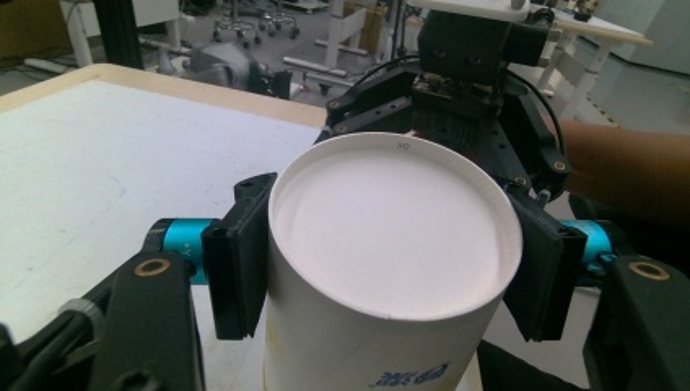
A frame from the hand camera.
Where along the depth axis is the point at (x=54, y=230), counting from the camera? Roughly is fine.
Around 27 cm.

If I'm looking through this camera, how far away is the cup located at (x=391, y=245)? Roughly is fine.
Around 8 cm.

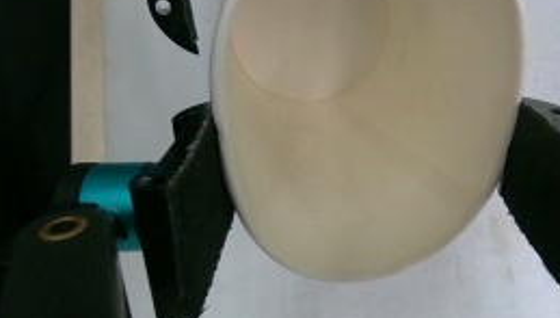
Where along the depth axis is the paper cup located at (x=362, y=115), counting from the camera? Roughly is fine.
Around 15 cm.

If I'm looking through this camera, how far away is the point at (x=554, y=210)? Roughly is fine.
Around 8 cm.

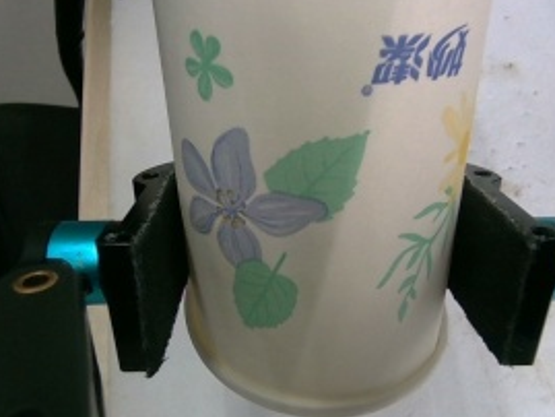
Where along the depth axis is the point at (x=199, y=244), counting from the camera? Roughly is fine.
Around 9 cm.

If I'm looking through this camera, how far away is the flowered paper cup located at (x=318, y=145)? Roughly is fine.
Around 7 cm.

